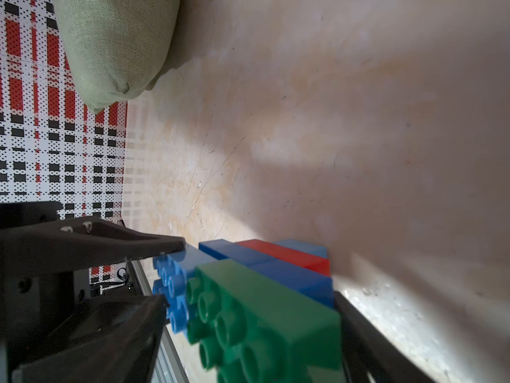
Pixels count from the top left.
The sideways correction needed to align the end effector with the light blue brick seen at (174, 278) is 3.3 cm left.
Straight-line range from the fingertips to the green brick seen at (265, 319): 4.0 cm.
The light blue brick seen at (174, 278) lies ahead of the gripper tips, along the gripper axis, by 0.9 cm.
